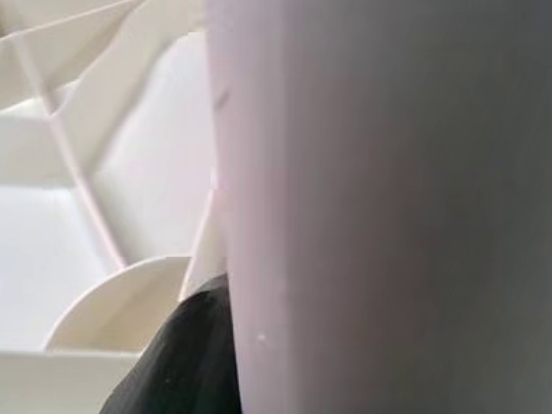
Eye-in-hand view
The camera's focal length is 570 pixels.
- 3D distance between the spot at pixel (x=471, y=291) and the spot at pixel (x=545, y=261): 0.007 m.
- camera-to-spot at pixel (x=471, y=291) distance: 0.050 m.
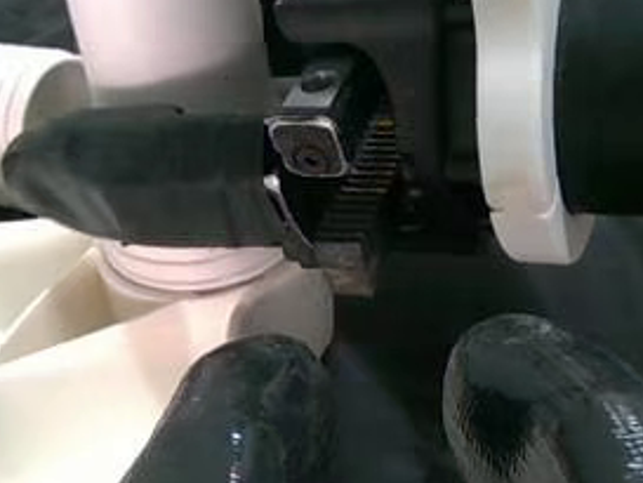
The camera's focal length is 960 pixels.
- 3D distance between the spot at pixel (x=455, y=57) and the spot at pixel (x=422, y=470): 0.100 m.
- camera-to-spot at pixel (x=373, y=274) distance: 0.158 m.
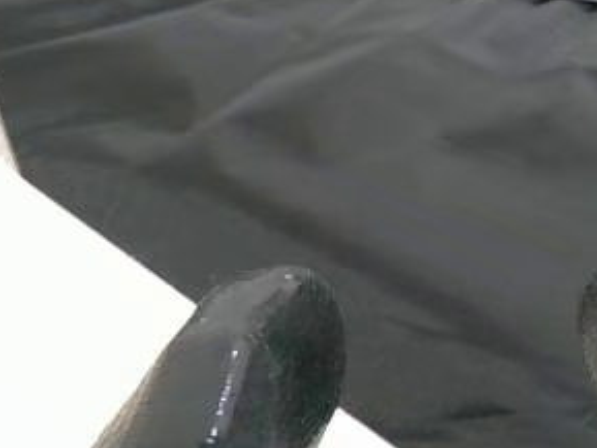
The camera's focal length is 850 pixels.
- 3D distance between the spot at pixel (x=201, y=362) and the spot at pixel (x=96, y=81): 0.274 m.
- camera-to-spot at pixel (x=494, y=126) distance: 0.273 m.
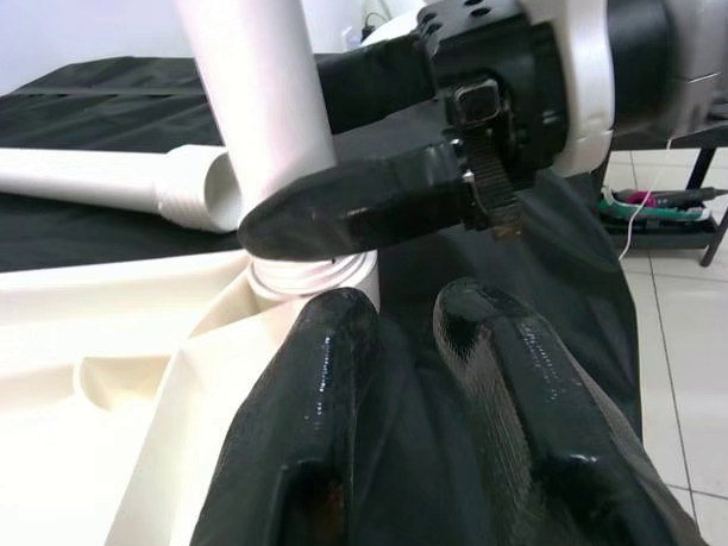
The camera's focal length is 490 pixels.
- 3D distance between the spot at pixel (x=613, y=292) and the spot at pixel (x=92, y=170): 0.300 m.
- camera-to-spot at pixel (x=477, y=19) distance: 0.128 m.
